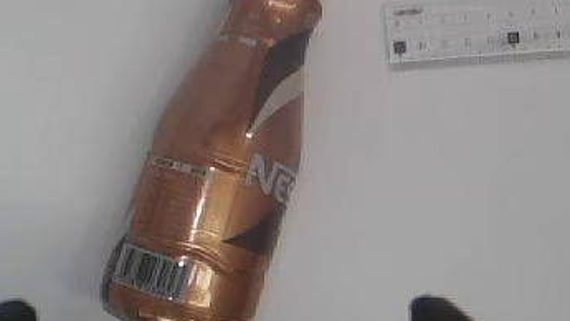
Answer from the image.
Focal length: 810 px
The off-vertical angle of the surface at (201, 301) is 82°.
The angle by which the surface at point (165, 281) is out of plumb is 71°.
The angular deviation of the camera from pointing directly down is 13°.
